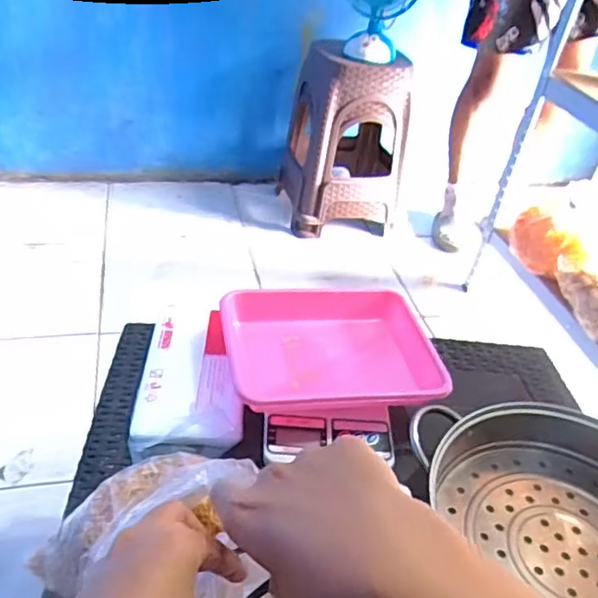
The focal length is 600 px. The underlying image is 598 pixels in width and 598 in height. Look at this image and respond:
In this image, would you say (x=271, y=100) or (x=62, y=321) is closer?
(x=62, y=321)

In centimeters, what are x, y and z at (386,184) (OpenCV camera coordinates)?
(26.8, -35.3, 183.8)

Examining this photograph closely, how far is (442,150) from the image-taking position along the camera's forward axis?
2112 mm

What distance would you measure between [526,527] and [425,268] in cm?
127.1

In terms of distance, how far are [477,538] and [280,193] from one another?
66.94 inches

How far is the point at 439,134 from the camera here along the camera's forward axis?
2.09 metres

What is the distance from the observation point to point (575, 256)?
1.30m

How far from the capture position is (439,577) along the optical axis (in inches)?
8.75

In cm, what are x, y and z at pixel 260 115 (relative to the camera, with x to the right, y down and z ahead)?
(-13.2, -62.9, 205.5)

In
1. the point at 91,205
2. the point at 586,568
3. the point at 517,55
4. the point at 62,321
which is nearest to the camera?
the point at 586,568

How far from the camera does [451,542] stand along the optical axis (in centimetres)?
22.8

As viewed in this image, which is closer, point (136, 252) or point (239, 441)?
point (239, 441)

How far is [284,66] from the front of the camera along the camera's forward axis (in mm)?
1964

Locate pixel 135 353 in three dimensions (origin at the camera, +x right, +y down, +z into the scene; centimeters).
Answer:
(-18.8, 6.2, 68.8)

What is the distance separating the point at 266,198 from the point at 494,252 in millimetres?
843

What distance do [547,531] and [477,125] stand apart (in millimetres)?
1458

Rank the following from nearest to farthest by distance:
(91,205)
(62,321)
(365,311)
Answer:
1. (365,311)
2. (62,321)
3. (91,205)

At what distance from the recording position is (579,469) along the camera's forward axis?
617 millimetres

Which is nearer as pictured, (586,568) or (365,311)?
(586,568)

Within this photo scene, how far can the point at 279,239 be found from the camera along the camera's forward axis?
1785 millimetres

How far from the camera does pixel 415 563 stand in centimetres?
22.5

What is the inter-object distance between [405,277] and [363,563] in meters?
1.61

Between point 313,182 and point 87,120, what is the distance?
0.76 m
